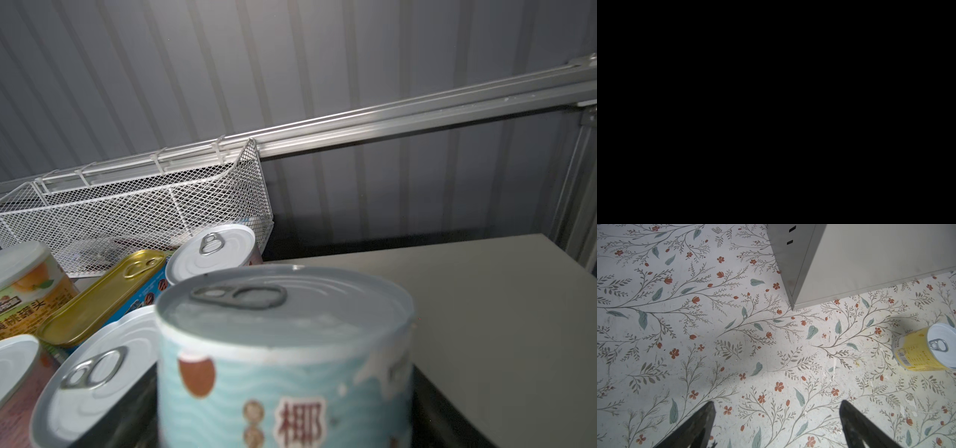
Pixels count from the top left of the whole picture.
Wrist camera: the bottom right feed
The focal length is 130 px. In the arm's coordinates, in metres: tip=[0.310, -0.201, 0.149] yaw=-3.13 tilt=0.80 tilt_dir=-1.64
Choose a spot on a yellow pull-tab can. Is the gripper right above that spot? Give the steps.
Yellow pull-tab can: pixel (918, 352)
Going straight down, the gripper lands at: (769, 393)
Error right in the picture ~ 0.260 m
Error up in the picture ~ 0.063 m
Picture right, in the arm's axes = (cos(yaw), sin(yaw)) = (cos(-3.13), sin(-3.13)) = (-1.000, -0.012)
Picture up, in the arm's axes = (-sin(yaw), cos(yaw)) = (0.012, -1.000)
Move = error right * picture right + error up * picture up = 0.260 * (-1.000, -0.012) + 0.063 * (0.012, -1.000) = (-0.259, -0.066) m
Target = tip + move = (0.310, -0.201) + (-0.259, -0.066) = (0.051, -0.267) m
Length of the move = sqrt((-0.259)**2 + (-0.066)**2) = 0.267 m
Lined up (within 0.02 m)? 0.267 >= 0.02, so no
